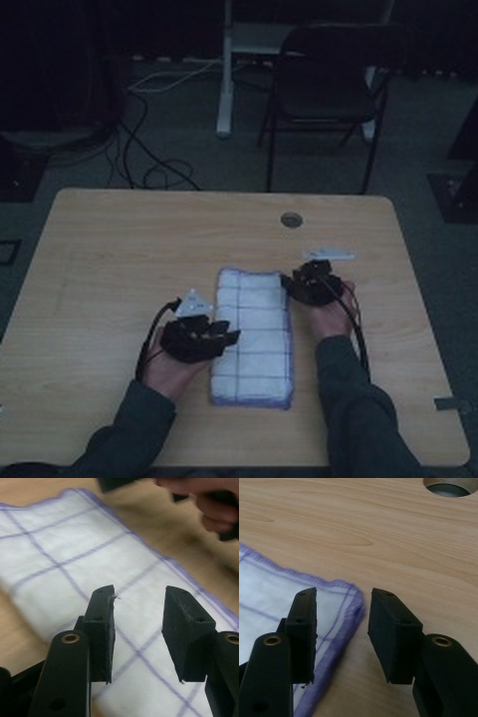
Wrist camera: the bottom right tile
Comparing how far the surface at <407, 698> and the surface at <246, 538> are from the camera, the farther is the surface at <246, 538>.
The camera is separated from the surface at <391, 564> by 16.9 cm.
Seen from the camera, the surface at <461, 552> lies at a depth of 17.5 cm.
From the viewpoint of this photo, the surface at <333, 591> is 15.3 cm away.
Relative to the camera, the surface at <441, 503> sits at a depth of 20.6 cm.
Along the camera's viewing axis, the surface at <477, 504> is 20.4 cm out.
The segment joining the surface at <441, 503> and the surface at <461, 552> has a length of 5.9 cm.
